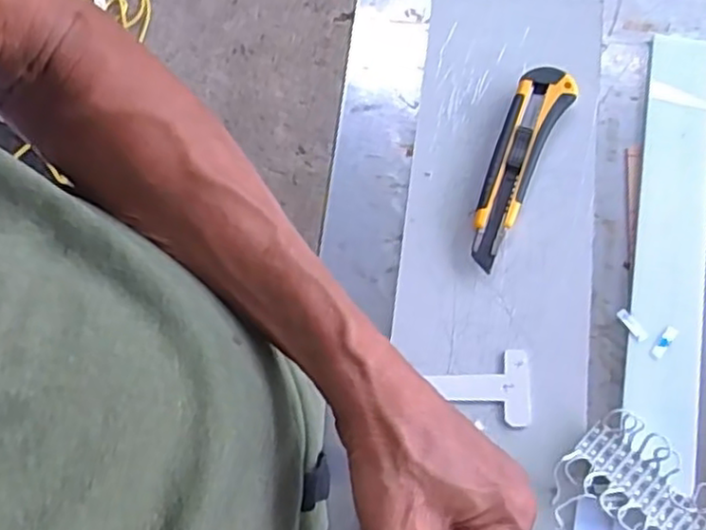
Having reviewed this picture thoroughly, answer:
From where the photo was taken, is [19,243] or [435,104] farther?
[435,104]

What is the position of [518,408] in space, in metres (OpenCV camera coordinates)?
(0.113, 0.098, 0.458)

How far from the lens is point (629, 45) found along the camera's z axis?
53.4 centimetres

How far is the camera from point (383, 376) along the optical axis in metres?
0.29

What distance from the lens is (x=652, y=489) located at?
423 millimetres

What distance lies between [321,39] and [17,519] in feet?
4.40

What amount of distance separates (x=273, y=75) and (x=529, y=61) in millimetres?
993

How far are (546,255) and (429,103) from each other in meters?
0.15

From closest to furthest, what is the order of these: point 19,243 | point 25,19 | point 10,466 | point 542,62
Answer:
point 10,466 < point 19,243 < point 25,19 < point 542,62

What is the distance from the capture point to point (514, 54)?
0.53 m

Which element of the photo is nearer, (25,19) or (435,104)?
(25,19)

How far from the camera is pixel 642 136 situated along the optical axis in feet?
1.69

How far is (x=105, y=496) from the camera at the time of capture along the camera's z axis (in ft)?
0.78

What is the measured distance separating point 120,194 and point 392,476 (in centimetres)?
18.2

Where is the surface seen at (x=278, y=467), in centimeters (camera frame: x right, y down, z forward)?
(-3.3, 9.1, 31.0)

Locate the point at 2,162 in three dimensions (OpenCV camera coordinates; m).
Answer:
(-0.132, -0.039, 0.267)

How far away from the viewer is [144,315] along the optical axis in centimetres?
27.6

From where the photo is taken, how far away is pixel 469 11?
1.819 ft

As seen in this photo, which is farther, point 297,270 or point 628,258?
point 628,258

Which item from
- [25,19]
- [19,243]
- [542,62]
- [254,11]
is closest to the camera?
[19,243]

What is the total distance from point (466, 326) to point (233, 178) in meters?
0.23

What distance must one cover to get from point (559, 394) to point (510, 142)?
184mm

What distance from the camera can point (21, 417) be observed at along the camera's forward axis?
0.763ft
